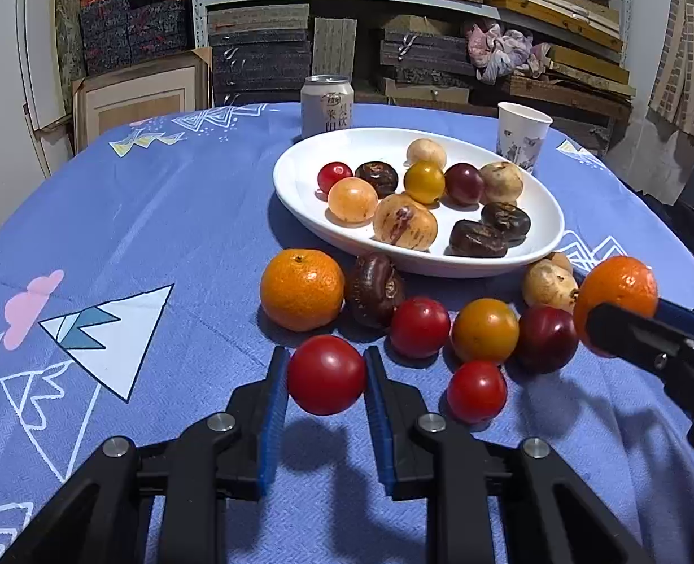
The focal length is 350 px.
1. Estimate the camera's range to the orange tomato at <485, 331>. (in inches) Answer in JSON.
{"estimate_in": 6.5}
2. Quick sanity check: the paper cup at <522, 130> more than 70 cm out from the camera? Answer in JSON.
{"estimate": false}
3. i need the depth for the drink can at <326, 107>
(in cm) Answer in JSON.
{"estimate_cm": 36.7}
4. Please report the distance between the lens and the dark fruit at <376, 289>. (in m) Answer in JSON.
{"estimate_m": 0.183}
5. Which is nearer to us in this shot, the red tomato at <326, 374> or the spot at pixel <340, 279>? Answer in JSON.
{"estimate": "red tomato at <326, 374>"}
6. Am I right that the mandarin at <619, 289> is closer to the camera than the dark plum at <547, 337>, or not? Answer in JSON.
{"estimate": true}
